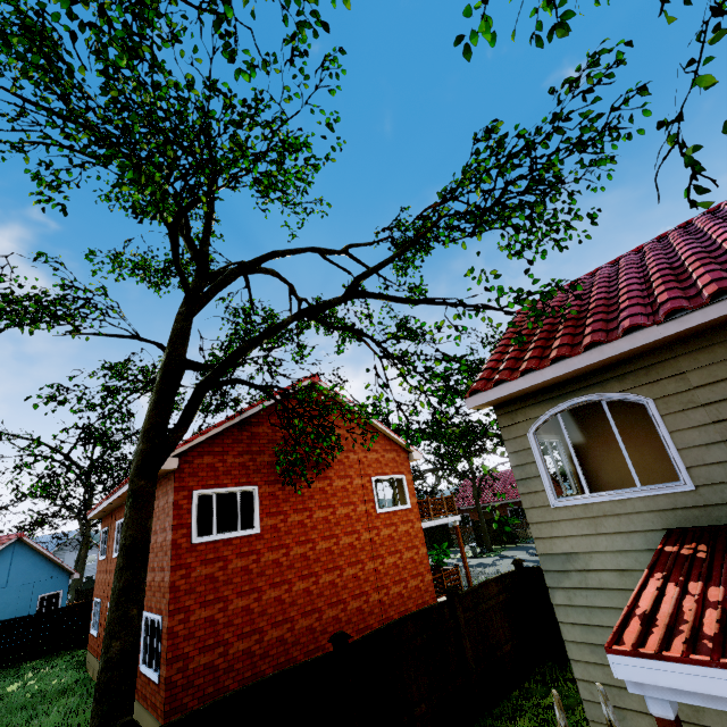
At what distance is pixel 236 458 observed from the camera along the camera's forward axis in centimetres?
1177

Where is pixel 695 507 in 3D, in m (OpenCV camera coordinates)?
(4.52, 1.96, 4.95)

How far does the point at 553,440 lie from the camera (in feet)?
27.7

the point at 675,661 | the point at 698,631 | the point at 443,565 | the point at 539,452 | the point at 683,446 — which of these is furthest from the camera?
the point at 443,565

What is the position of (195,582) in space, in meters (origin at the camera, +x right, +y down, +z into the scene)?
(-4.50, 5.87, 9.77)

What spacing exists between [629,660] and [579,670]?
404 centimetres

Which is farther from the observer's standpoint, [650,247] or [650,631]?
[650,247]

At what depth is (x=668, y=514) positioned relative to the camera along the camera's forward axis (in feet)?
16.9

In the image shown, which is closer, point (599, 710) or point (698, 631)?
point (698, 631)

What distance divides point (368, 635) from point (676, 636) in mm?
5627

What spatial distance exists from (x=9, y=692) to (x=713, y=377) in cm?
2543

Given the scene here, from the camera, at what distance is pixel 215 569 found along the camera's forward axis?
1017 cm

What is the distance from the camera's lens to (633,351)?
549 cm

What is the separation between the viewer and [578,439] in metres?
8.84

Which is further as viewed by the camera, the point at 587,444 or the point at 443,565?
the point at 443,565

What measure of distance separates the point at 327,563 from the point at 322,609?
128 centimetres

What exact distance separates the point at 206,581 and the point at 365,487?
256 inches

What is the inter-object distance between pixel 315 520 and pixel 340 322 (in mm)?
12660

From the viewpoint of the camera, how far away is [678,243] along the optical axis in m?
7.25

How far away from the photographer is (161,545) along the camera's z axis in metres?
10.4

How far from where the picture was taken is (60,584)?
2745 cm

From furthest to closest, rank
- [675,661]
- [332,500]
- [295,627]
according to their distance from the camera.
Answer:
[332,500]
[295,627]
[675,661]

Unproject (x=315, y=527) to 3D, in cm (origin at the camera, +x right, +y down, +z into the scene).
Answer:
(-167, 568, 1259)
